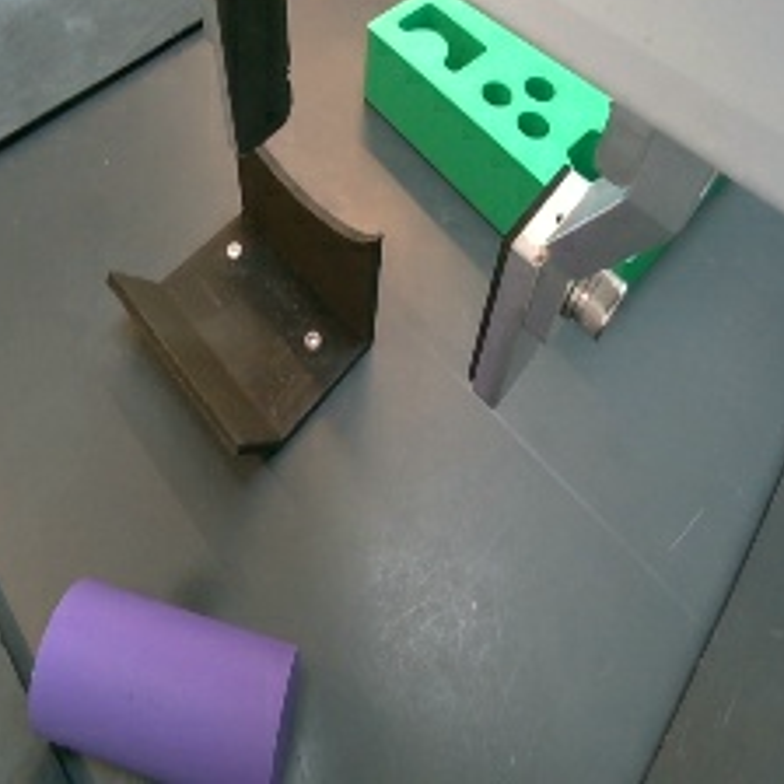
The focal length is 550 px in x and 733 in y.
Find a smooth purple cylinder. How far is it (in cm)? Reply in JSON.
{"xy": [152, 687], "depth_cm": 21.1}
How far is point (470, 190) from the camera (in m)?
0.39
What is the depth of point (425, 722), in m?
0.25
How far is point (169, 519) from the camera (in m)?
0.29
